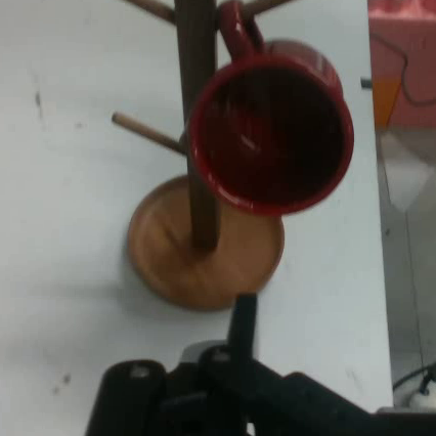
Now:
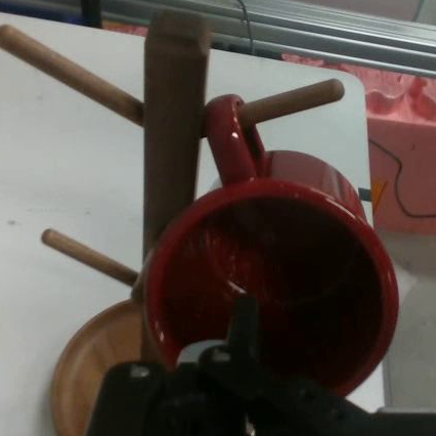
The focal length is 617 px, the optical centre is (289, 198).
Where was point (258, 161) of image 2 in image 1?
[259, 46]
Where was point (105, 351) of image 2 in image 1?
[164, 215]
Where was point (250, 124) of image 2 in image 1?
[249, 15]
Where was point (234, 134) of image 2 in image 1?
[238, 24]
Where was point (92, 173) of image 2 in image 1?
[136, 81]
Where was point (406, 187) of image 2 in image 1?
[421, 83]
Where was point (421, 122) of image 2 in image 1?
[430, 17]
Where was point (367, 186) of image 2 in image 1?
[369, 77]
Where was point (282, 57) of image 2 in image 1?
out of view
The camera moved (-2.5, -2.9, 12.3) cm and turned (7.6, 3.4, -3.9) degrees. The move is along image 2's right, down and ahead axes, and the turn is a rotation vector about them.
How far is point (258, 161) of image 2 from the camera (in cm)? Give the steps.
Match in image 1: (259, 46)
Lens distortion: small
Without the rotation = (259, 46) rotated by (-7.6, -3.4, 3.9) degrees = (231, 127)
Disparity in y = 127 − 161 = -34 px
Pixels from centre = 127 − 198 = -71 px
Depth = (focal length × move down − pixels from centre × move ahead) / disparity = (617 × (-2.9) − (-71) × 12.3) / (-34) = (-1789.3 − (-873.3)) / (-34) = -916 / (-34) = 26.9 cm
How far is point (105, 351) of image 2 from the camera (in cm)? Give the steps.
Match in image 1: (164, 215)
Lens distortion: small
Without the rotation = (164, 215) rotated by (-7.6, -3.4, 3.9) degrees = (120, 288)
Disparity in y = 288 − 351 = -63 px
Pixels from centre = 288 − 198 = 90 px
Depth = (focal length × move down − pixels from centre × move ahead) / disparity = (617 × (-2.9) − 90 × 12.3) / (-63) = (-1789.3 − 1107) / (-63) = -2896.3 / (-63) = 46.0 cm
